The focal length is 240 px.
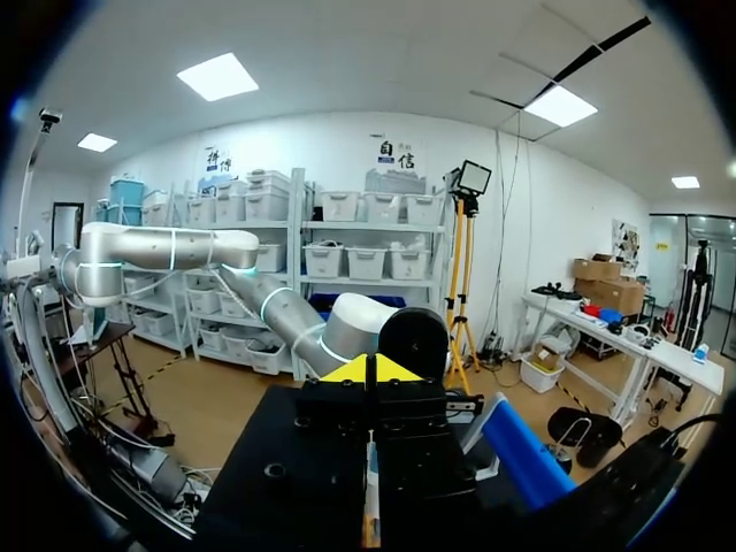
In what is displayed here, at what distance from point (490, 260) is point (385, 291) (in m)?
1.176

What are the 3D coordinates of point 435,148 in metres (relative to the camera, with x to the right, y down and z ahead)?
(0.643, -1.242, 2.238)

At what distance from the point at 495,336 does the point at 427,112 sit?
8.320 ft

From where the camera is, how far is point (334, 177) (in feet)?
7.377

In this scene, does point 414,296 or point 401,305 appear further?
point 414,296

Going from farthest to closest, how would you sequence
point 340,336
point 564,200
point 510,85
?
point 564,200
point 510,85
point 340,336

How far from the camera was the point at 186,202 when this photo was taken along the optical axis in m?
1.745

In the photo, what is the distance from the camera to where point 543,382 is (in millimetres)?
1576

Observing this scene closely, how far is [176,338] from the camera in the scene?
1.986 meters

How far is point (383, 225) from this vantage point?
1771 mm

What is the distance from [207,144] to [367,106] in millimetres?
1947

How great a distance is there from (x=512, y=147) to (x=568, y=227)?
129.2 centimetres

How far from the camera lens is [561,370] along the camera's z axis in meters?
1.568

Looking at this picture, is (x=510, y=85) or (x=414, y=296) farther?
(x=414, y=296)

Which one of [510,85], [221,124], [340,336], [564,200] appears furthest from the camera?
[564,200]

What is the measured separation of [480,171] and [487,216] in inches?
38.25

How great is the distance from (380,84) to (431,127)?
784 millimetres

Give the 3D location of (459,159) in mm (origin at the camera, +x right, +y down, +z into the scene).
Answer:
(908, -1154, 2257)

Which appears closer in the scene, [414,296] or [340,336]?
[340,336]

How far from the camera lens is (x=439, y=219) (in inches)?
72.20

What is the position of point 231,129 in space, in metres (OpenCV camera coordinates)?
(-1.652, -1.631, 2.135)

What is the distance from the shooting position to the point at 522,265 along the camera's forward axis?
2.429 m

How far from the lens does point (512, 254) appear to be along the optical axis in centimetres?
240.8
